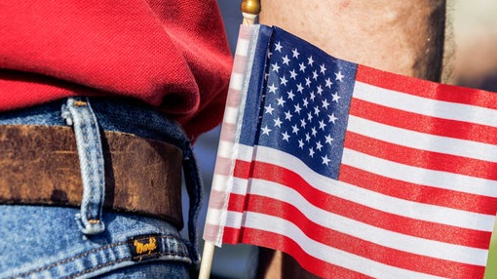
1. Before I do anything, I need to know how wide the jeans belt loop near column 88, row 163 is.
Approx. 1.2 centimeters
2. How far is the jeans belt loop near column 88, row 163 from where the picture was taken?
Approx. 73.9 centimeters
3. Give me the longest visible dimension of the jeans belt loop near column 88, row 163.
Approx. 6.7 centimeters
